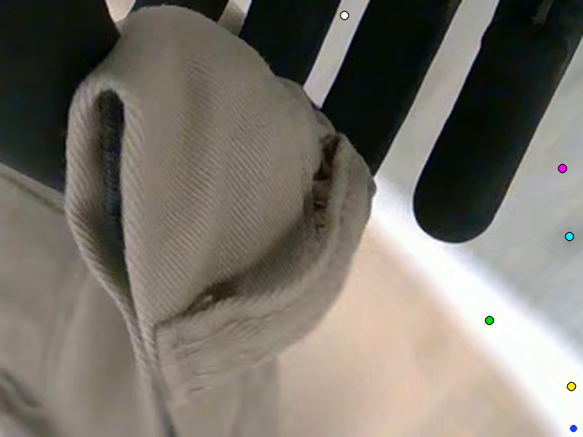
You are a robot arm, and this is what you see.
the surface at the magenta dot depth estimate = 56 centimeters
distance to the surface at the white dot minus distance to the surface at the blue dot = 18 centimeters
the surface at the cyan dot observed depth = 56 centimeters
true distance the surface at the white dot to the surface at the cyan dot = 27 centimeters
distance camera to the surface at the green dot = 53 centimeters
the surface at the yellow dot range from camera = 52 centimeters
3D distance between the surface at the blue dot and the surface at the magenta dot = 20 centimeters
